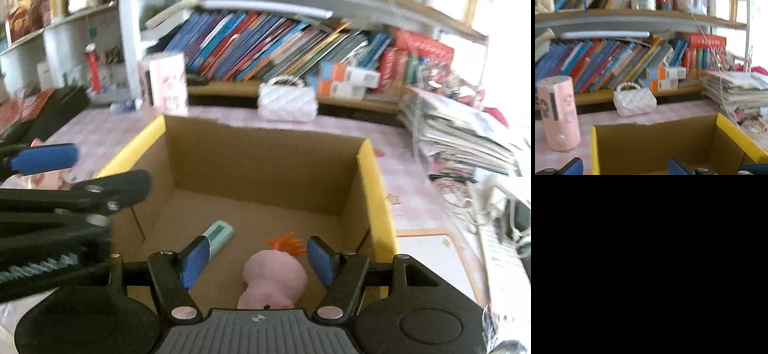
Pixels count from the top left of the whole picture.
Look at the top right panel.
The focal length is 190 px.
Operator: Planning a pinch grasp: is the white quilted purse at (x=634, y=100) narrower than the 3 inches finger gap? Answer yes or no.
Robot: no
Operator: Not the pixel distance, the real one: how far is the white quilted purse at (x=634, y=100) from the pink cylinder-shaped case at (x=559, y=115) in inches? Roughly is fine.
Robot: around 10 inches
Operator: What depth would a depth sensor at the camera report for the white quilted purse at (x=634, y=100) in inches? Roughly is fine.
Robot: around 23 inches
